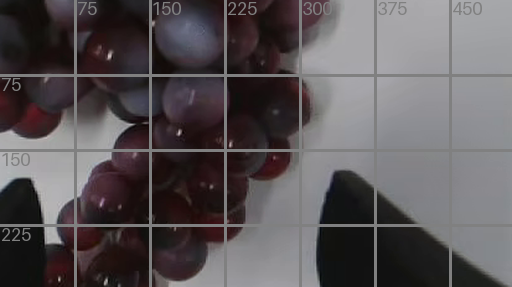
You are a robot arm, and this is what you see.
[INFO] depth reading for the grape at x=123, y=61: 153 millimetres
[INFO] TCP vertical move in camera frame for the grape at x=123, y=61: up
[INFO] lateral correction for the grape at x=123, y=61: left
